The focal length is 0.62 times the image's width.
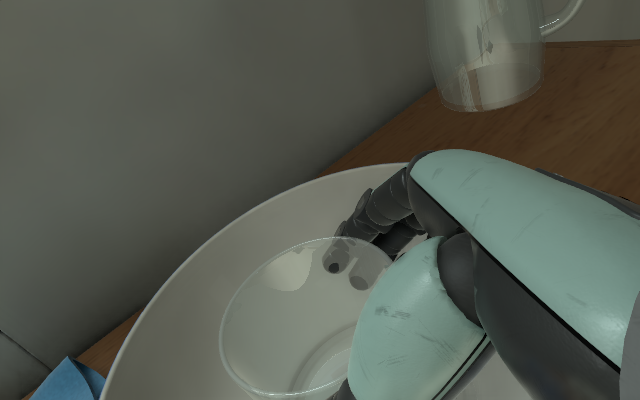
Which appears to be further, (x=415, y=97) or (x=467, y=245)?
(x=415, y=97)

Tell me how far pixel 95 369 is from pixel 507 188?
359mm

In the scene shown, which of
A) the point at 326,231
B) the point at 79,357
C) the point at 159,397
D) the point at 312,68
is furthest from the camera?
the point at 312,68

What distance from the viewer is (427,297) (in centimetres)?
8.5

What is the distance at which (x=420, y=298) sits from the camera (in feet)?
0.282

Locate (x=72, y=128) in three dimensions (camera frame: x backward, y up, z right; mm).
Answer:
(-313, 56, -193)

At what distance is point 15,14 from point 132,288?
235 millimetres

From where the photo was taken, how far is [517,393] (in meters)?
0.180

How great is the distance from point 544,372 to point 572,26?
852 millimetres

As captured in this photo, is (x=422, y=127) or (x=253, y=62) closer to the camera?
(x=253, y=62)

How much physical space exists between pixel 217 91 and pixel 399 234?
0.826 ft

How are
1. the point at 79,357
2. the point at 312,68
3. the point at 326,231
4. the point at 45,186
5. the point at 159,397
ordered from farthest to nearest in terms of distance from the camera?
the point at 312,68 → the point at 79,357 → the point at 45,186 → the point at 326,231 → the point at 159,397

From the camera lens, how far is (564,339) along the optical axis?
5.8 cm

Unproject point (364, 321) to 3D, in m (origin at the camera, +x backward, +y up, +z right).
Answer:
(-0.097, -0.030, 0.011)

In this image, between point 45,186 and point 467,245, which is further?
point 45,186

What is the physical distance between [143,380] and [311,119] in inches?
12.27

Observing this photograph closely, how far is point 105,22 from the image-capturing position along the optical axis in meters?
0.307

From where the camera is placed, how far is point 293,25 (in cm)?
39.9

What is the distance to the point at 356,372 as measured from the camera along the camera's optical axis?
99mm

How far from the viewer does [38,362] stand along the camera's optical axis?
0.345m

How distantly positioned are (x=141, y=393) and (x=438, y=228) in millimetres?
174

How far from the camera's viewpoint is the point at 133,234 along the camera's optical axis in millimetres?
362

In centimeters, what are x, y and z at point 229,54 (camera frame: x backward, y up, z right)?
(-36.9, 13.4, -8.3)
